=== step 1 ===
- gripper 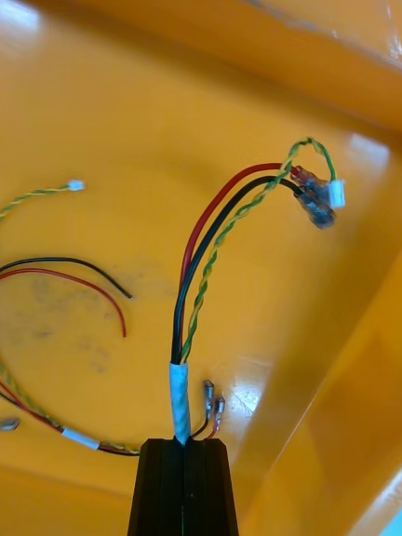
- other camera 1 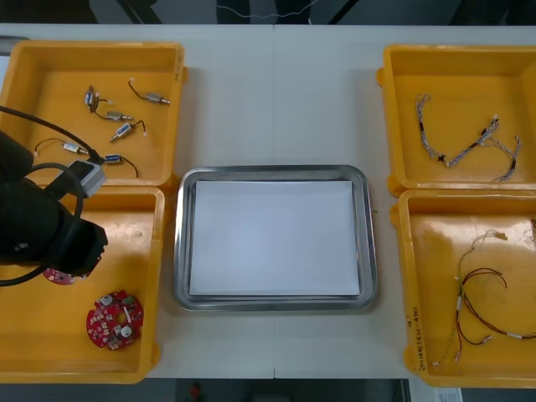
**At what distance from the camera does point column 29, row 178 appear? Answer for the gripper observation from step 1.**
Approx. 17 cm

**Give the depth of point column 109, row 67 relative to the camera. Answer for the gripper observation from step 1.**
Approx. 15 cm

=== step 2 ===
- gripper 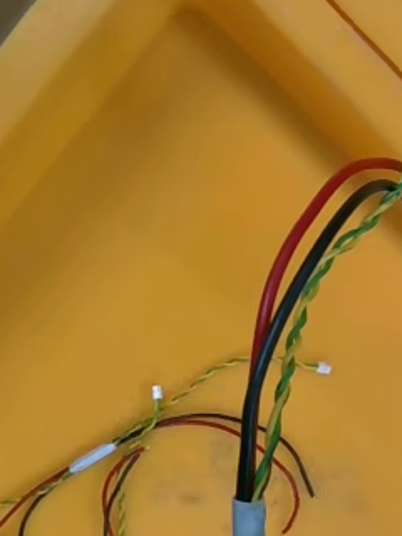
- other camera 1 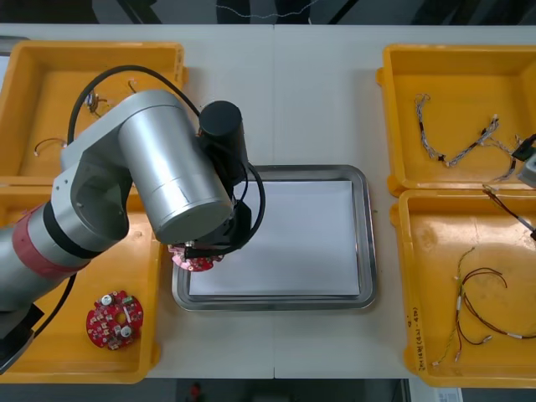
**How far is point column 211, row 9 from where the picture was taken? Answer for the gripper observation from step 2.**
Approx. 25 cm

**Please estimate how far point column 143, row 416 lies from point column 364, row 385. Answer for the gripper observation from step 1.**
Approx. 13 cm

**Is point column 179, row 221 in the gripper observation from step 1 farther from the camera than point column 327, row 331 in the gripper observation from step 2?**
No

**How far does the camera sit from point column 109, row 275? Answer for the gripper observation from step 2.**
Approx. 28 cm

